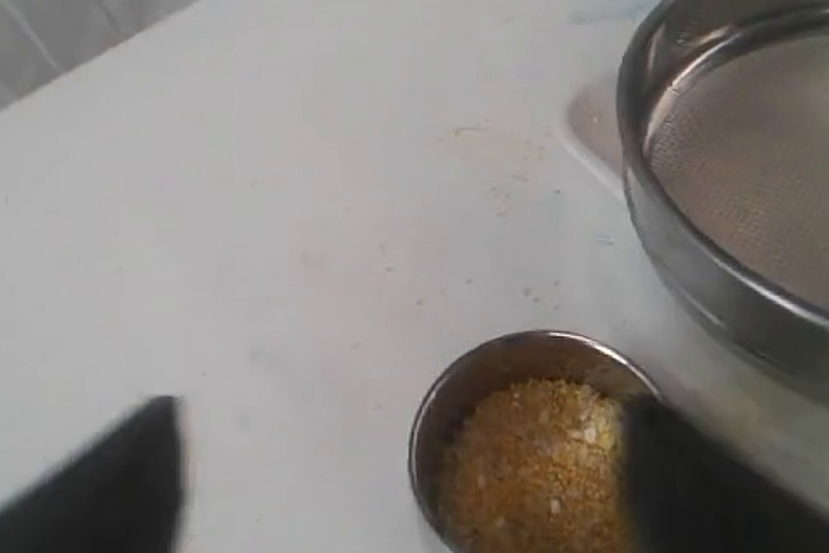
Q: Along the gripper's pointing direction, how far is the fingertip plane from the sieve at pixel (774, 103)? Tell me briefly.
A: Roughly 24.5 centimetres.
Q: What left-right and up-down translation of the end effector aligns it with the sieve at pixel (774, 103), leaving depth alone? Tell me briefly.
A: Shift 15.8 centimetres right and 0.1 centimetres up.
